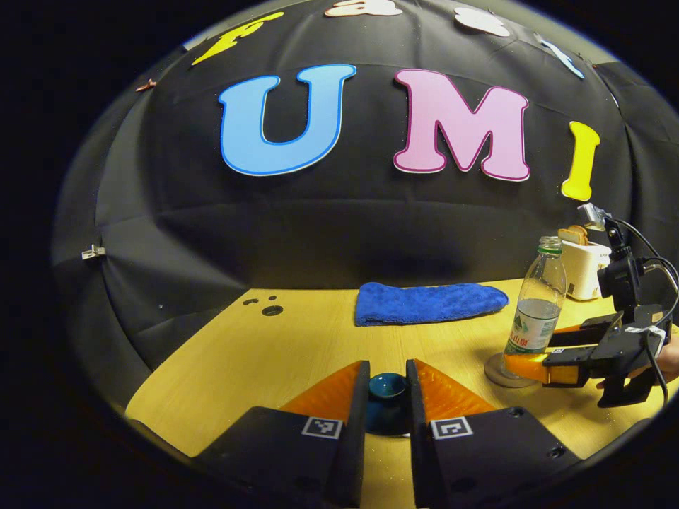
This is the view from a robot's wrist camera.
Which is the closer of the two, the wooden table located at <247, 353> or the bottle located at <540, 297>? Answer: bottle
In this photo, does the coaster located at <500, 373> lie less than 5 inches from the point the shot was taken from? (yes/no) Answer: No
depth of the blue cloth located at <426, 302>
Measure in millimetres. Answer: 494
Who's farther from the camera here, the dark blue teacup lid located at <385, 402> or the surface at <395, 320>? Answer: surface at <395, 320>
